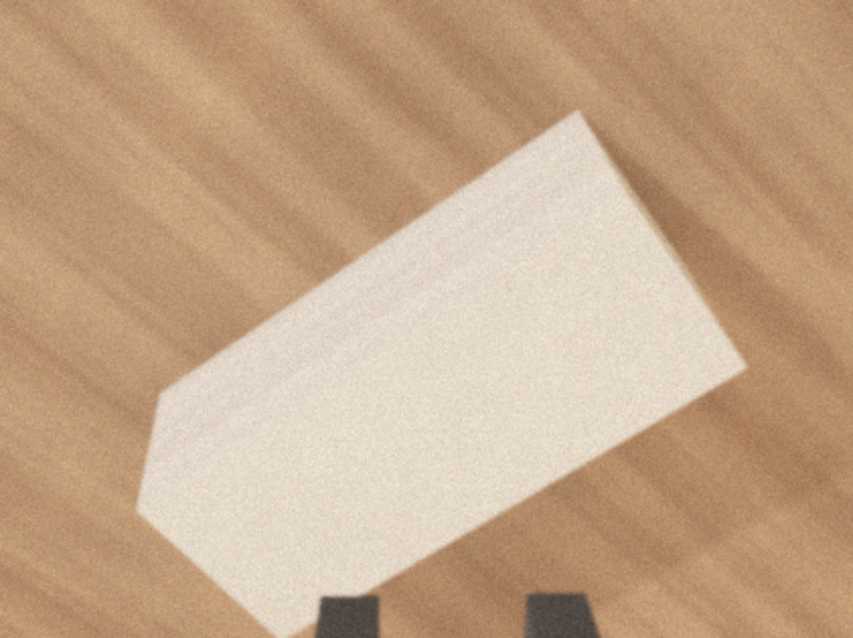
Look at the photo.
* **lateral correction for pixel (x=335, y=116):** left
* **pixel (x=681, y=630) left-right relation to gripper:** right
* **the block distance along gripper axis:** 37 millimetres
